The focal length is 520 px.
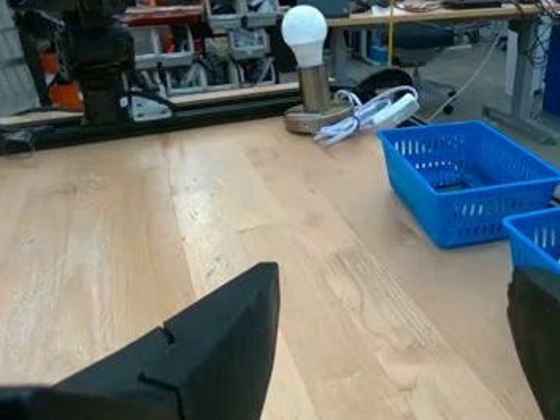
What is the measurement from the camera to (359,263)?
1.325ft

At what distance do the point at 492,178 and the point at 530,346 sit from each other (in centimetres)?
45.6

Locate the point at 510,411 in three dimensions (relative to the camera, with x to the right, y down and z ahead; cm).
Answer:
(12.3, 10.8, 26.3)

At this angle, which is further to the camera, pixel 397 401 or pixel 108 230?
pixel 108 230

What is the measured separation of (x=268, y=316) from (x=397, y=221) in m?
0.382

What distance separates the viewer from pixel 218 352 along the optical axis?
7.1 centimetres

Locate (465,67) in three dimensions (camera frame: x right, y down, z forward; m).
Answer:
(1.399, -1.076, 3.690)

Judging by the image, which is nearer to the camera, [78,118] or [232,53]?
[78,118]

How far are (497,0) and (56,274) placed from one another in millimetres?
2709

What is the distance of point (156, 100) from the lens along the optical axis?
2.453ft

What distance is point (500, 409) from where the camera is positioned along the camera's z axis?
26.5 centimetres

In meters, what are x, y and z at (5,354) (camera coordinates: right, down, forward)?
(-0.173, 0.092, 0.351)

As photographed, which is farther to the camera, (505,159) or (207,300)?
(505,159)

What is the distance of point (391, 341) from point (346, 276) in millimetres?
79

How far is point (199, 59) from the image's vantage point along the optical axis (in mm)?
2461

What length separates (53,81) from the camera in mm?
2512

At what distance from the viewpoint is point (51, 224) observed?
51.0 cm

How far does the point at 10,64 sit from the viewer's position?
8.168 ft

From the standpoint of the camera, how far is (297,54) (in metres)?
0.681

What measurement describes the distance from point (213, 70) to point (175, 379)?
2490 mm

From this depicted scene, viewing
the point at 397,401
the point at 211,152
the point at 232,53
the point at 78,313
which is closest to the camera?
the point at 397,401

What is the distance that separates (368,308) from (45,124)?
55.3 cm

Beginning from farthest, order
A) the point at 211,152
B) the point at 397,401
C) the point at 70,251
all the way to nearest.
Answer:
the point at 211,152 → the point at 70,251 → the point at 397,401
